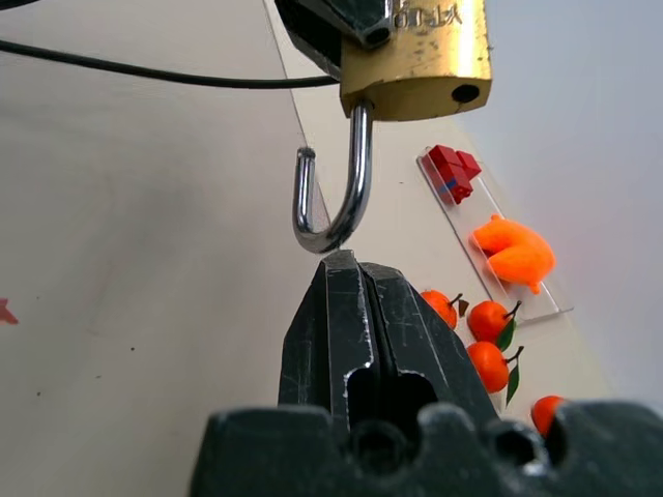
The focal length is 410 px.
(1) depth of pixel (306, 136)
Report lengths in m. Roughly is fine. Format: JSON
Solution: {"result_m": 0.41}
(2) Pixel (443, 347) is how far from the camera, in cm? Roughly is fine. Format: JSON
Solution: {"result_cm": 7}
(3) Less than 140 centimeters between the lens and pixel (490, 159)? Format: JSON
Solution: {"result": true}
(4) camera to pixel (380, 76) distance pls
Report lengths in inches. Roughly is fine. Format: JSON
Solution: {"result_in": 4}
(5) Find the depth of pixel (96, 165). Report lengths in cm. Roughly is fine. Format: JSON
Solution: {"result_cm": 24}
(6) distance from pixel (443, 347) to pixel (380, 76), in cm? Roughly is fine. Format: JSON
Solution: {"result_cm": 6}
